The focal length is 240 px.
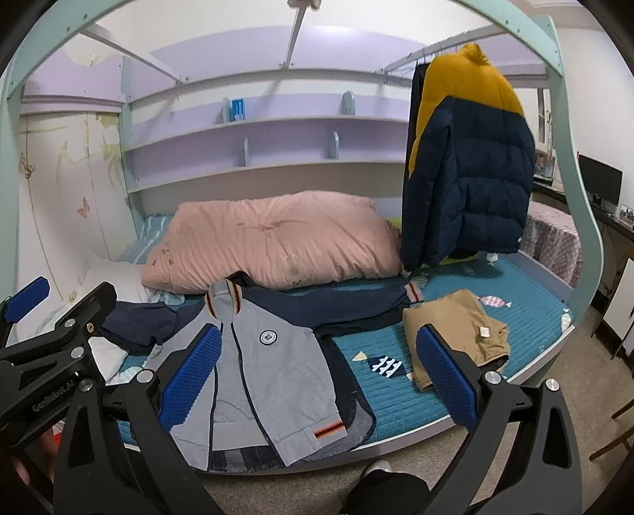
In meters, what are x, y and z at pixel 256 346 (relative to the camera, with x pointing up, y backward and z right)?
(-0.225, -0.595, -0.153)

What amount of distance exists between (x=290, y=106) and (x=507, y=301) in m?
1.37

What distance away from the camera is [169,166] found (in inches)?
43.00

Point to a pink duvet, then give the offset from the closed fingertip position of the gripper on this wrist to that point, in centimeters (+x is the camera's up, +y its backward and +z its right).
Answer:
(274, 246), offset (8.1, -67.1, -13.9)

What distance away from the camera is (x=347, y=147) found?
1261 mm

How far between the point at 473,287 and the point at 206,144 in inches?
56.24

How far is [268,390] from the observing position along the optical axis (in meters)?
0.48

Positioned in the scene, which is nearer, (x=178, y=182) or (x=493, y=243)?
(x=493, y=243)

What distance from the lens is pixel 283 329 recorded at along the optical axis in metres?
0.64

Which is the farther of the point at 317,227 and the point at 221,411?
the point at 317,227

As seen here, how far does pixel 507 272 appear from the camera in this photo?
87.3cm

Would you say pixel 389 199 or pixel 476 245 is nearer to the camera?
pixel 476 245

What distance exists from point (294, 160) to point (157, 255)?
0.85m

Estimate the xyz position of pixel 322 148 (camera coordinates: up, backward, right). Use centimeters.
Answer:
(61.2, -124.2, 3.9)

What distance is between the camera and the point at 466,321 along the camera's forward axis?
526mm

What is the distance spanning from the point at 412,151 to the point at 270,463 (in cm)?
84.8

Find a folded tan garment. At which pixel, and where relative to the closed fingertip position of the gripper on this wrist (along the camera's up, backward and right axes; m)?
(455, 337), offset (-0.149, -0.362, 0.333)

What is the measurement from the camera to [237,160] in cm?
117.3

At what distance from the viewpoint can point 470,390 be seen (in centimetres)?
7.0
